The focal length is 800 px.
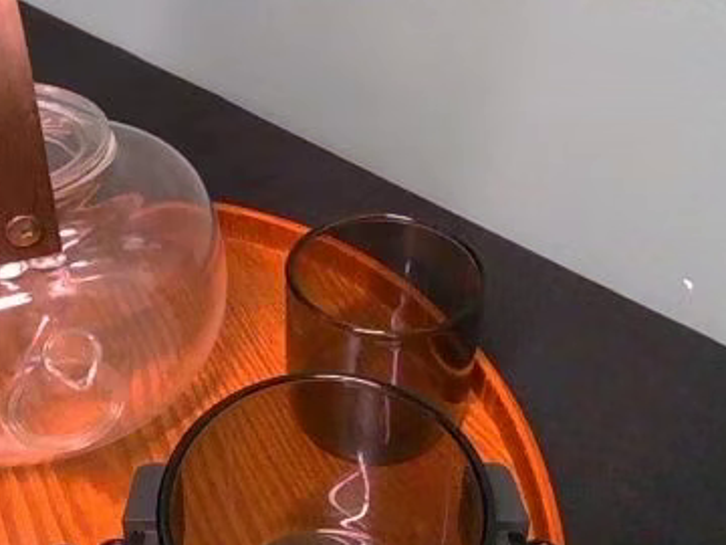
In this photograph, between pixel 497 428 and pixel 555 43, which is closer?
pixel 497 428

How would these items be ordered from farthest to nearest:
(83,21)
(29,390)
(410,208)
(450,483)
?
(83,21), (410,208), (29,390), (450,483)

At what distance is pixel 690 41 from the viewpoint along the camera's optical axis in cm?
31.3

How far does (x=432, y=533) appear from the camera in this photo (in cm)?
18.7

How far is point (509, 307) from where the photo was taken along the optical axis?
13.96 inches

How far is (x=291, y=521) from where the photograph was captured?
0.200 m

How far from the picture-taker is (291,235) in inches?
14.39

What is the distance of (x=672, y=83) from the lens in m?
0.324

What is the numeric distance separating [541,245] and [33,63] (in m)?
0.404

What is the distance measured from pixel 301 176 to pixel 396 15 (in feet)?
0.333

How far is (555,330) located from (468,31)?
14.8 cm

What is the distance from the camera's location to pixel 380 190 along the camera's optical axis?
1.437 feet

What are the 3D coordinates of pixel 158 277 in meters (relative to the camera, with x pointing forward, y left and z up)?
(0.254, 0.067, -0.002)

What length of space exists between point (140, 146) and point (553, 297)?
0.628ft

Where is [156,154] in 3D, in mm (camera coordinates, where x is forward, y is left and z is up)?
(288, 77, 44)

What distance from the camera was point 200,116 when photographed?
50.5 cm

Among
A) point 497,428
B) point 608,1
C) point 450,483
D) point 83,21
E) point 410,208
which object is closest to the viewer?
point 450,483

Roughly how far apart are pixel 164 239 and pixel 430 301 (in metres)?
0.097

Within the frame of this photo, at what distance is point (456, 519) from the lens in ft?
0.588

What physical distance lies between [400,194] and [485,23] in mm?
103

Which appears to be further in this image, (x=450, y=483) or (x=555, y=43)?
(x=555, y=43)

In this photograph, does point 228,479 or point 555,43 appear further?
point 555,43

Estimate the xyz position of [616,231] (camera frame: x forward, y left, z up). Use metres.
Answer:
(0.368, -0.113, 0.019)
